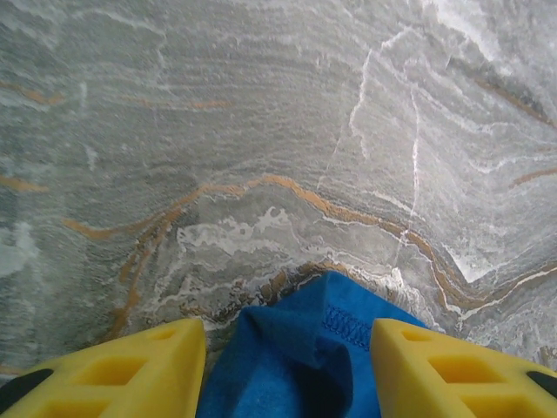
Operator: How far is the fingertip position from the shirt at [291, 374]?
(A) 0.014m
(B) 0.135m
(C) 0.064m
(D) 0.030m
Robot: A
